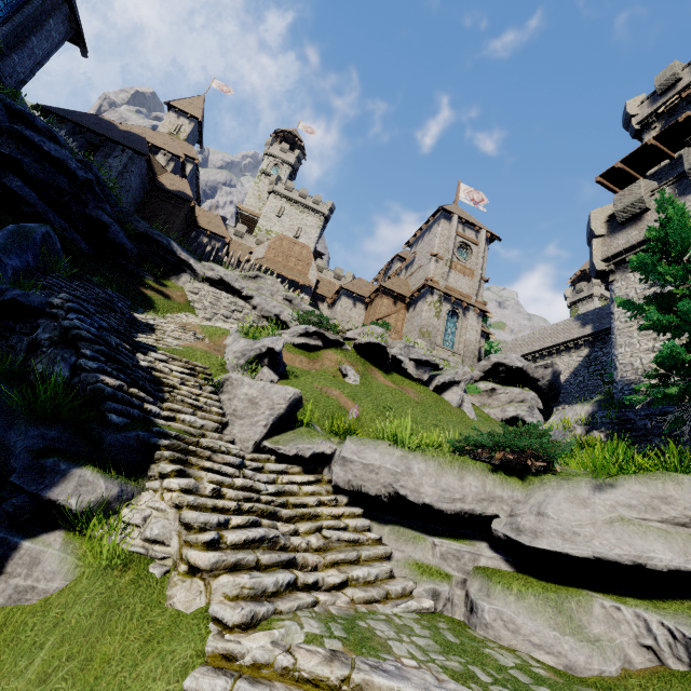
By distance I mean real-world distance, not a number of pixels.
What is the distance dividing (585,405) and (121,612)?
19554 millimetres

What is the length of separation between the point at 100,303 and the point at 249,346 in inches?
186

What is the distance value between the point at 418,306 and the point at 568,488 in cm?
2598

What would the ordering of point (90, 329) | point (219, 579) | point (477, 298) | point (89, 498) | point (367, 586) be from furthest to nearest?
point (477, 298), point (90, 329), point (367, 586), point (89, 498), point (219, 579)

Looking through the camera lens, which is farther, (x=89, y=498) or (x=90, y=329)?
(x=90, y=329)

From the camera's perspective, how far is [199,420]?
24.8 ft

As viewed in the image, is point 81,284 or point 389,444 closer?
point 389,444

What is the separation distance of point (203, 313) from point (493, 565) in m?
18.9

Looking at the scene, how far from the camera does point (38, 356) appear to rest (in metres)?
6.77

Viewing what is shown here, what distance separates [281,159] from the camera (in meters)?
63.6

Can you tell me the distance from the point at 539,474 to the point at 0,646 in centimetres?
783

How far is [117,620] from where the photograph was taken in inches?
145

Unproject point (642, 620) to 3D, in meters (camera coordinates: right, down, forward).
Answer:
(4.11, 3.79, 4.77)

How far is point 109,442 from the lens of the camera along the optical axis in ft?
17.5

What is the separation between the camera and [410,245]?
129 feet

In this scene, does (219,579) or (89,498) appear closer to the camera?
(219,579)

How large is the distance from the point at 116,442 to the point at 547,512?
7005mm

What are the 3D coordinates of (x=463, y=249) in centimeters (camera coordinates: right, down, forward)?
(1156, -934, 3378)

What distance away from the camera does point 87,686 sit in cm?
323

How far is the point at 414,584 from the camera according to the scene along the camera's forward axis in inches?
228

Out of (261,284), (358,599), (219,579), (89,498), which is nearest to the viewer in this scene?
(219,579)

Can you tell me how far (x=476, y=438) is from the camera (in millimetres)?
7027

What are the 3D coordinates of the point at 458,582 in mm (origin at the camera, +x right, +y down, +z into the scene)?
(1972, 4142, 6039)
